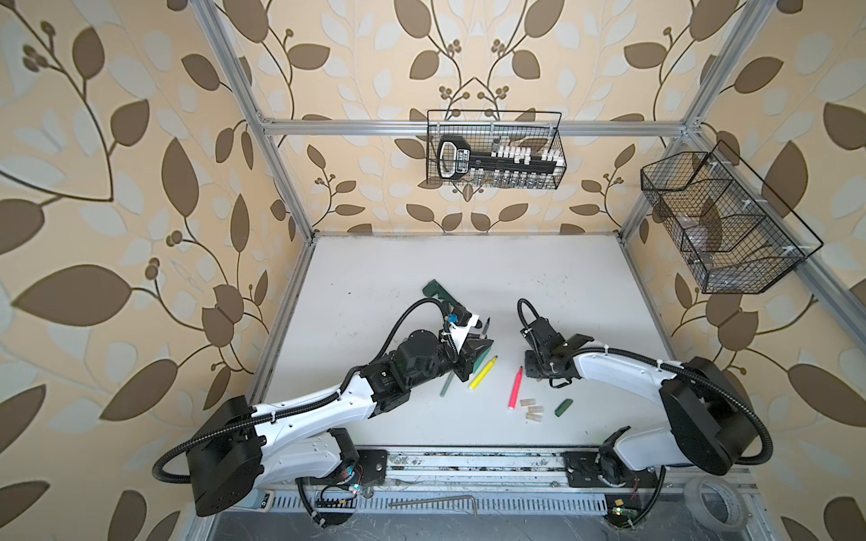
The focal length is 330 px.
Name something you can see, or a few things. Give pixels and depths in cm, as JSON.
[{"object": "yellow highlighter pen", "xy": [485, 372], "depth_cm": 89.2}, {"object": "green pipe wrench", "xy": [432, 289], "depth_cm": 105.3}, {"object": "dark green highlighter cap", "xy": [563, 407], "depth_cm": 83.4}]
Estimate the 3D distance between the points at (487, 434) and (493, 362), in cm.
18.1
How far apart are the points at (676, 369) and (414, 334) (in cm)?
40.7
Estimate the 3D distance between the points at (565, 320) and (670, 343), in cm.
32.5
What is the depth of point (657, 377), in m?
0.486
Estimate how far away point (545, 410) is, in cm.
83.5
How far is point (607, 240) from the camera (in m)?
1.217
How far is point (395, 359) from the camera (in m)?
0.597
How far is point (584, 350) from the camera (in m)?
0.627
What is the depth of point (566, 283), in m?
1.094
